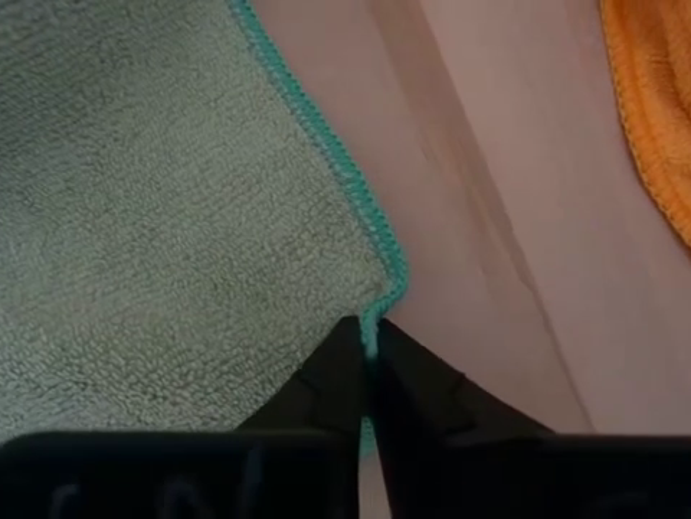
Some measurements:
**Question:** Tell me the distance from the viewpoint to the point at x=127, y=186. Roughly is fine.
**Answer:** Approximately 11 centimeters.

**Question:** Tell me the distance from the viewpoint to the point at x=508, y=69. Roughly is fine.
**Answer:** Approximately 11 centimeters.

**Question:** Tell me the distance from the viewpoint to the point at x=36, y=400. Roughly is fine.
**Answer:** Approximately 10 centimeters.

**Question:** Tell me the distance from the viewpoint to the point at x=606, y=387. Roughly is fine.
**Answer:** Approximately 10 centimeters.

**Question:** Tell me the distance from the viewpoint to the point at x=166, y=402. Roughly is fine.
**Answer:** Approximately 10 centimeters.

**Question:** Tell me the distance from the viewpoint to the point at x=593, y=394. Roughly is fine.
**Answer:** Approximately 10 centimeters.

